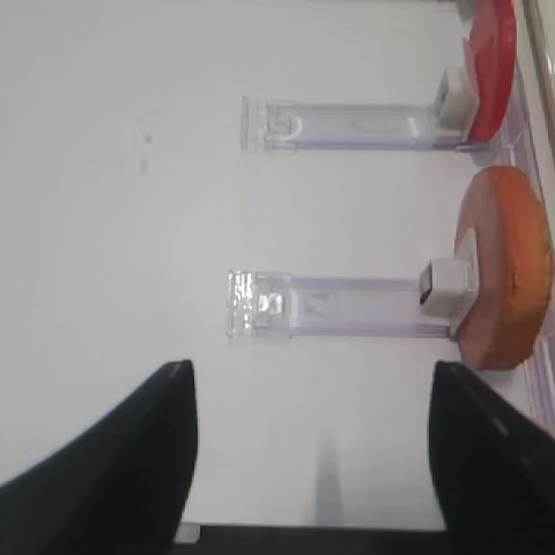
| the tomato slice @ [493, 59] z distance from camera (m) | 0.314 |
| claw alignment to the tomato slice @ [493, 59] (m; positive means right and down) | +0.103, -0.055 |
